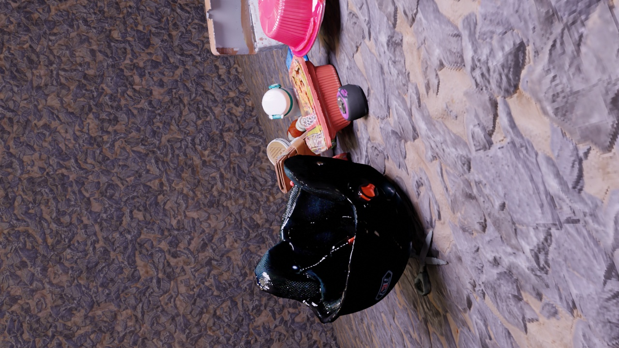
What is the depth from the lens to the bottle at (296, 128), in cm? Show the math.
Opposite edges: (287, 135), (304, 124)
Physical size parallel to the image plane ≈ 5.6 cm
Size in pixels = √((304 - 287)² + (135 - 124)²) = 20 px
Focal length ≈ 440 px
Distance from the camera = focal length × physical size / size in pixels = 440 × 5.6 / 20 = 123.2 cm
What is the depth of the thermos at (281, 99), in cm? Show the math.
Opposite edges: (261, 102), (297, 102)
Physical size parallel to the image plane ≈ 8.1 cm
Size in pixels = 297 - 261 = 36 px
Distance from the camera = focal length × physical size / size in pixels = 440 × 8.1 / 36 = 99.0 cm
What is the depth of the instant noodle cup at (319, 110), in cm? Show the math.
Opposite edges: (296, 56), (320, 153)
Physical size parallel to the image plane ≈ 19.5 cm
Size in pixels = √((320 - 296)² + (153 - 56)²) = 100 px
Distance from the camera = focal length × physical size / size in pixels = 440 × 19.5 / 100 = 85.8 cm
